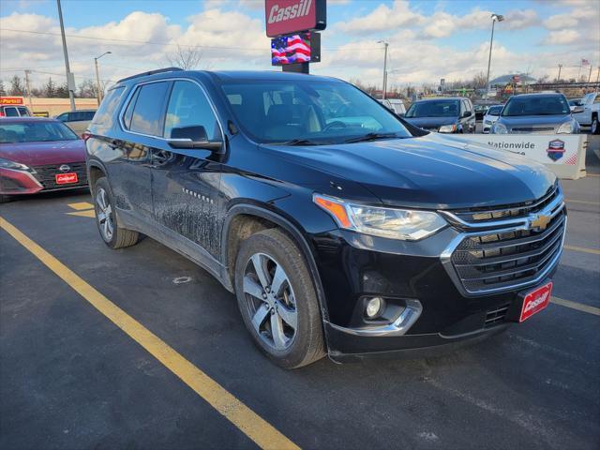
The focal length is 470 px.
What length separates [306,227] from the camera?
245 cm

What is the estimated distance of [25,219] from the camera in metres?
7.13

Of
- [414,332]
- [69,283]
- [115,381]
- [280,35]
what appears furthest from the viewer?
[280,35]

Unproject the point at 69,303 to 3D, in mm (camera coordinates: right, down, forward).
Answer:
(-1932, 657, 3928)

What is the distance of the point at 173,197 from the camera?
12.3ft

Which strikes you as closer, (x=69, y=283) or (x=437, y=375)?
(x=437, y=375)

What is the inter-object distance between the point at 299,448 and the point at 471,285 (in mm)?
1151

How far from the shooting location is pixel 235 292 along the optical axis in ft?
10.6

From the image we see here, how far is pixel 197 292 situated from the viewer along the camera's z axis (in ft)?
13.5

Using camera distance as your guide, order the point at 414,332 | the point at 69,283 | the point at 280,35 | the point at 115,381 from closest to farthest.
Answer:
the point at 414,332
the point at 115,381
the point at 69,283
the point at 280,35

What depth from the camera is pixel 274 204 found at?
2.65m

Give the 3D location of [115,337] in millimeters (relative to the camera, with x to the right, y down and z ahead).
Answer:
(-1314, 806, 3336)

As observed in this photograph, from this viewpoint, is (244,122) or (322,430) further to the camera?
(244,122)

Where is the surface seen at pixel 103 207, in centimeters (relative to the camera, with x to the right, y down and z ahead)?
(-226, -20, 539)

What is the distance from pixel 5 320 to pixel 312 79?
124 inches

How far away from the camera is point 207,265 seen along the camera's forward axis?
3521 mm

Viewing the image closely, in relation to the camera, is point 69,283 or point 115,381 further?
point 69,283

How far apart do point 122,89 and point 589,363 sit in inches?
188

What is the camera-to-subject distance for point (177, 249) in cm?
395

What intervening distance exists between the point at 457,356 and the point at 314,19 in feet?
49.8

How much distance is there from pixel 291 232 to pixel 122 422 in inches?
52.3

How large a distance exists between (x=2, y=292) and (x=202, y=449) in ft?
9.72

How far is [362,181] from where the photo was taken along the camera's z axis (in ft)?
7.81
